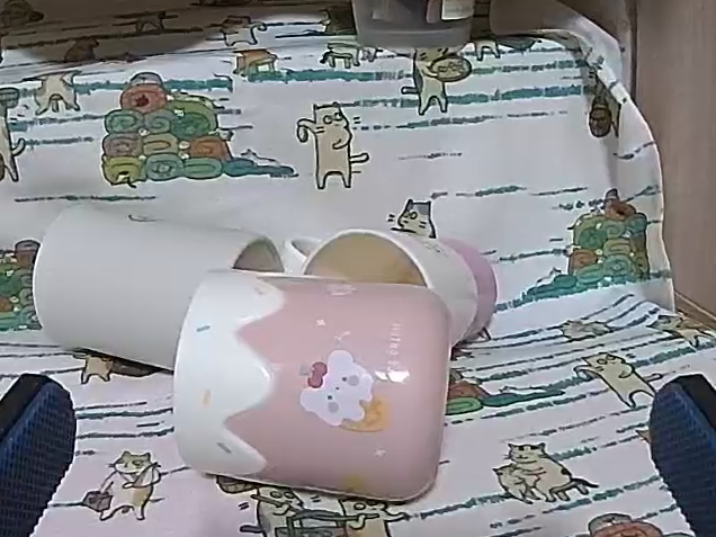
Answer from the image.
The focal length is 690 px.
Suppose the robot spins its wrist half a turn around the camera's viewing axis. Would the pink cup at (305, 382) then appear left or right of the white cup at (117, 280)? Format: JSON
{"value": "left"}

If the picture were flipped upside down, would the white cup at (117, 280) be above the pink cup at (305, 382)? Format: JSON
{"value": "no"}

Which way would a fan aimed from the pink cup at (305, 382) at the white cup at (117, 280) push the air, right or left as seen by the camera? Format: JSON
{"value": "left"}

